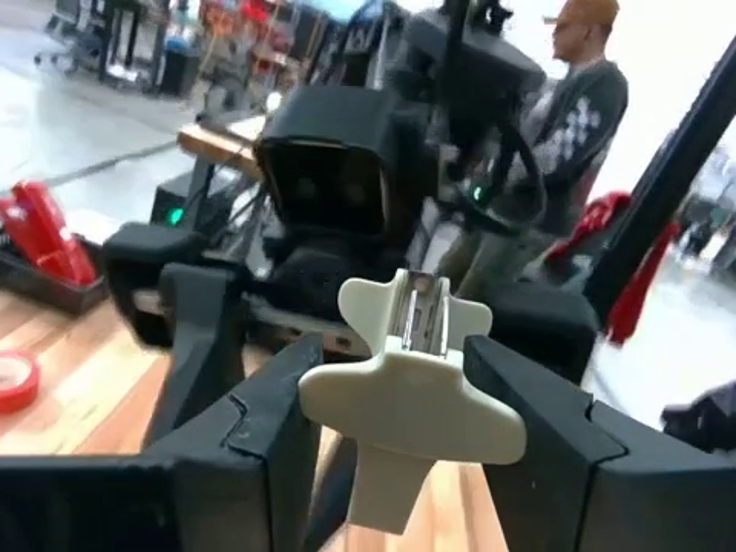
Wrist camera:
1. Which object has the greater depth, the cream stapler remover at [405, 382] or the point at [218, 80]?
the point at [218, 80]
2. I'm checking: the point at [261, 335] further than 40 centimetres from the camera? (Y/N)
N
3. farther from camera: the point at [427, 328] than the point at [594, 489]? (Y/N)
Y
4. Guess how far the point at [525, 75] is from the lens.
about 22.9 centimetres
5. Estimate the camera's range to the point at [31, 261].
about 59.3 centimetres
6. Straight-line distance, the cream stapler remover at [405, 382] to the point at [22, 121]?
about 469.7 centimetres
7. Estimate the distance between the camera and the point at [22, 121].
about 373.3 centimetres
